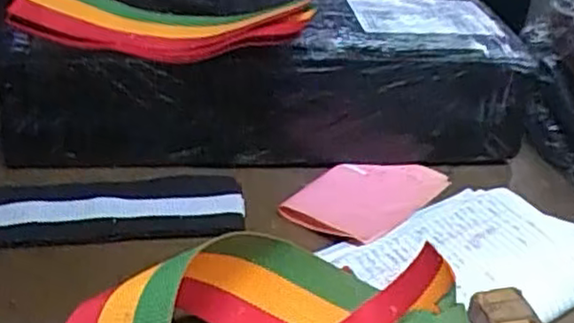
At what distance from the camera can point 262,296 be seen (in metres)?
0.504

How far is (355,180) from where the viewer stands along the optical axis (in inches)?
26.54

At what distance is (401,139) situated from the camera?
0.683 metres

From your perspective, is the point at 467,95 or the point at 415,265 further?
the point at 467,95

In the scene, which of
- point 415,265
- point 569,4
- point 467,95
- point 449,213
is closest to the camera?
point 415,265

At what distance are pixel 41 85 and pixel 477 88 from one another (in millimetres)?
421

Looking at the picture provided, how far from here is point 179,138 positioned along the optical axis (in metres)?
0.669

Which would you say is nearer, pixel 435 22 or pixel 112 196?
pixel 112 196

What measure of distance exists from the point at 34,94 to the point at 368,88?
0.321m

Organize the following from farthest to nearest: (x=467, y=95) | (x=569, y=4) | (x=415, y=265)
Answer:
(x=569, y=4) → (x=467, y=95) → (x=415, y=265)

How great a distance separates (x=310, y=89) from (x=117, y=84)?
18.2cm

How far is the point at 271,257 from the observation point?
0.501 m

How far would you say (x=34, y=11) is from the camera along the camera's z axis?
0.636 metres

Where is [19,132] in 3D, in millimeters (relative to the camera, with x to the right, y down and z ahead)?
(-265, -29, 683)

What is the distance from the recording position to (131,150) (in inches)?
26.49

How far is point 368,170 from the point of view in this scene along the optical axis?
0.691 metres

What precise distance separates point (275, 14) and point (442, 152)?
0.242 meters

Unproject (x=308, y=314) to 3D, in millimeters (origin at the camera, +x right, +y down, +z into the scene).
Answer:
(16, 112, 501)

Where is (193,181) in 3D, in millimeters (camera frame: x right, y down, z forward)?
(-86, 19, 626)

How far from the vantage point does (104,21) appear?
64.4 centimetres

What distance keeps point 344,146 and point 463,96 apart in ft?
0.417

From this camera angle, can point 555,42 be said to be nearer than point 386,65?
No

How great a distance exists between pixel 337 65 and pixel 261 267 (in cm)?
22.1
